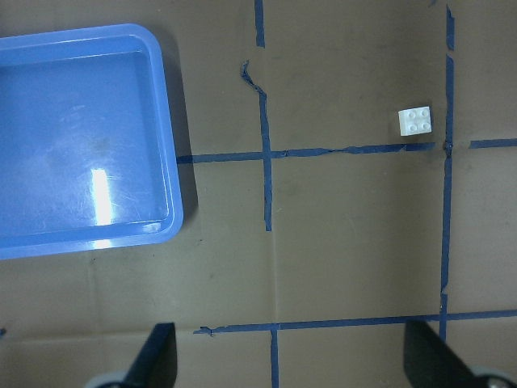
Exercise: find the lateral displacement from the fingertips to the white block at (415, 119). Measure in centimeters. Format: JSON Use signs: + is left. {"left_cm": -17.9}
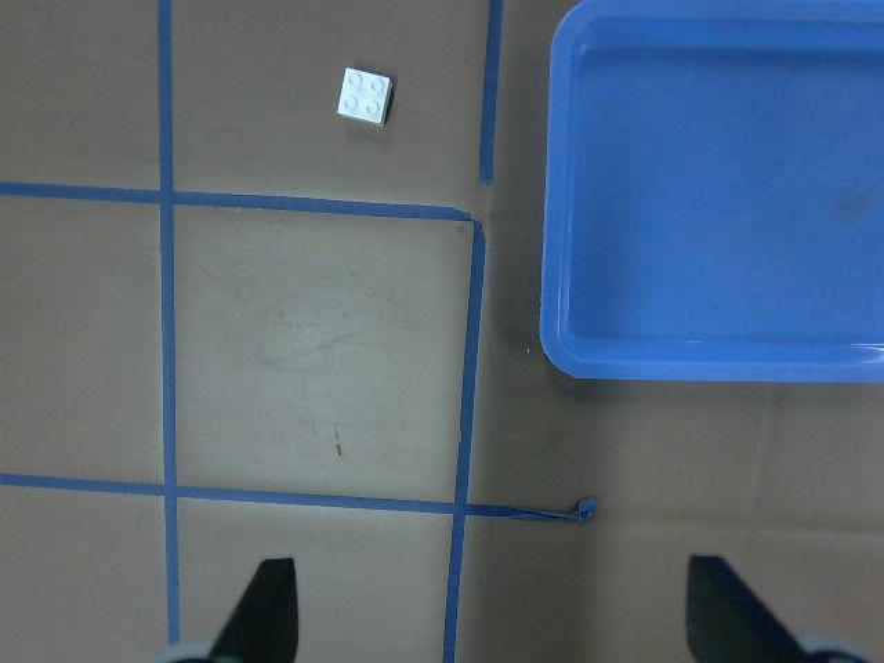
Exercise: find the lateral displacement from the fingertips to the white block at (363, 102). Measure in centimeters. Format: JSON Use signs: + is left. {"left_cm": 7.2}
